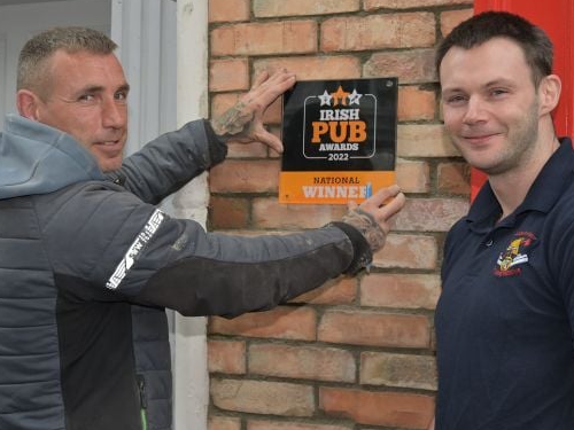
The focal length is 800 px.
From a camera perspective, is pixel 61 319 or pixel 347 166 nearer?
pixel 61 319

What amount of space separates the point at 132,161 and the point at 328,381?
0.76 meters

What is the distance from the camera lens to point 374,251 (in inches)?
72.3

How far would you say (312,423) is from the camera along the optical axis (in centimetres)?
206

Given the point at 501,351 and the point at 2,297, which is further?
the point at 2,297

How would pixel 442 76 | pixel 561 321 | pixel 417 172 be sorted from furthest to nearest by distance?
1. pixel 417 172
2. pixel 442 76
3. pixel 561 321

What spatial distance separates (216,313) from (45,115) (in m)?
0.59

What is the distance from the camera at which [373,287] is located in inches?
79.6

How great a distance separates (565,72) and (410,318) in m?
0.69

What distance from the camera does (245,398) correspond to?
6.99ft

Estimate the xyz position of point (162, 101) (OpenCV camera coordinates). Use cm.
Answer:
(-36, -33, 232)

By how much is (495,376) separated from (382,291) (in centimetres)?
66

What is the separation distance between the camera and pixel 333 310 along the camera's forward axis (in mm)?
2056

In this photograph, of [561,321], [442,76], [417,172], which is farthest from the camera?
[417,172]

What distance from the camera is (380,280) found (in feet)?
6.60

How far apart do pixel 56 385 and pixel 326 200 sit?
31.7 inches

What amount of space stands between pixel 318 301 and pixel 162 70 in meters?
0.81

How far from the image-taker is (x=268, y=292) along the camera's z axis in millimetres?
1624

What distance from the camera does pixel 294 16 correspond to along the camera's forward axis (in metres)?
2.08

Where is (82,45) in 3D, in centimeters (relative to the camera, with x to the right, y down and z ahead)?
(-45, -37, 175)

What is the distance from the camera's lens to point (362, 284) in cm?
203

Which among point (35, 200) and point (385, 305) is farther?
point (385, 305)

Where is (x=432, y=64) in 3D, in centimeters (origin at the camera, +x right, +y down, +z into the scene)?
(36, -37, 195)
